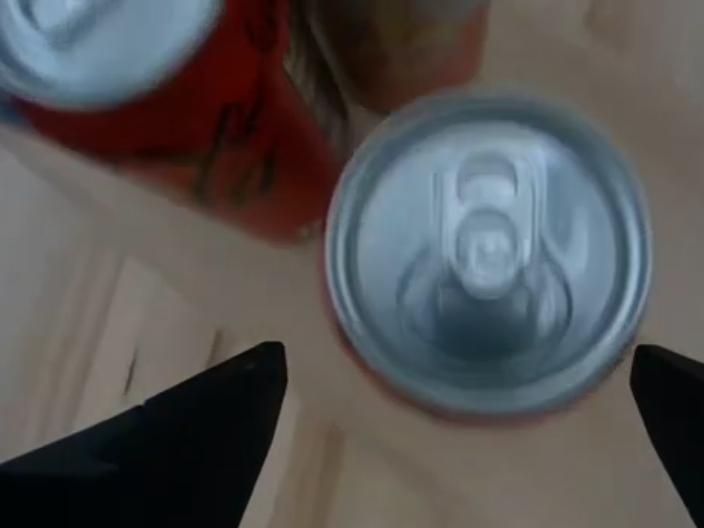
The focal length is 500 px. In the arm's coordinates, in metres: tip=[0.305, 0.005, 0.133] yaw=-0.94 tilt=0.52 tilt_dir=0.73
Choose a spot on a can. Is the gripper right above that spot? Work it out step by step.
Can: at (488, 233)
Spot straight below the gripper: (464, 369)
Offset right in the picture ≈ 0.004 m
Offset up in the picture ≈ 0.024 m
Picture right, in the arm's axes = (cos(yaw), sin(yaw)) = (cos(-0.94), sin(-0.94)) = (0.590, -0.808)
Picture up, in the arm's axes = (-sin(yaw), cos(yaw)) = (0.808, 0.590)
Move = offset right × picture right + offset up × picture up = 0.004 × (0.590, -0.808) + 0.024 × (0.808, 0.590) = (0.022, 0.011) m
New position = tip + move = (0.305, 0.005) + (0.022, 0.011) = (0.327, 0.016) m
Distance to move = √(0.022² + 0.011²) = 0.025 m
Lined up (within 0.02 m)? 0.025 ≥ 0.02, so no
